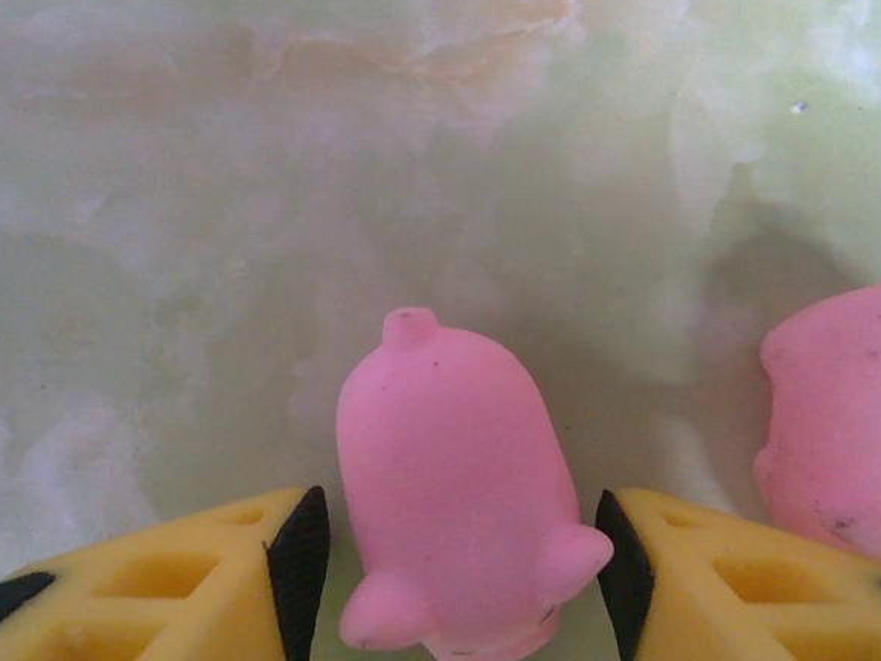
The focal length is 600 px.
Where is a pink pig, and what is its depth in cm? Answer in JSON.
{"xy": [453, 509], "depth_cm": 7.3}
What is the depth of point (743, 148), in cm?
10.0
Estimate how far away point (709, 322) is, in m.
0.099
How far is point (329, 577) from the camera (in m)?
0.096
